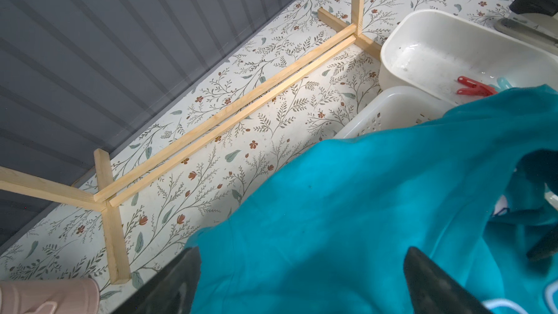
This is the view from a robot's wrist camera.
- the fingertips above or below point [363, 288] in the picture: above
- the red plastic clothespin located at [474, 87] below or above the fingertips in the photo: above
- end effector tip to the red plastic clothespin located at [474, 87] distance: 428 mm
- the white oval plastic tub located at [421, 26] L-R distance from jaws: right: 226 mm
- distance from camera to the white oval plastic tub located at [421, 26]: 390 mm
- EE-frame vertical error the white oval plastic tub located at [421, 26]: up: 86 mm
